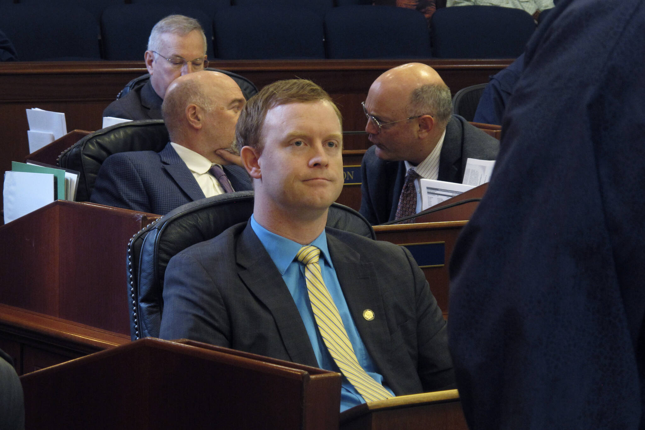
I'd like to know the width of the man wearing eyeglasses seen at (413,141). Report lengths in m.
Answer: Approximately 0.41 m.
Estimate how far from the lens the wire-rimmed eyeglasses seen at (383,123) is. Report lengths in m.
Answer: Approximately 2.95 m.
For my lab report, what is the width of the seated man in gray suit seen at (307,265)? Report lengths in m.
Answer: Approximately 0.54 m.
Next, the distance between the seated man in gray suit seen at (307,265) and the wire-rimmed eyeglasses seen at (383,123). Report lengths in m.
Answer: Approximately 1.06 m.
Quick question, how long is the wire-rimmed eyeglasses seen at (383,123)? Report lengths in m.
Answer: Approximately 0.17 m.
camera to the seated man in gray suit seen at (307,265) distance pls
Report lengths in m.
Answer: Approximately 1.95 m.
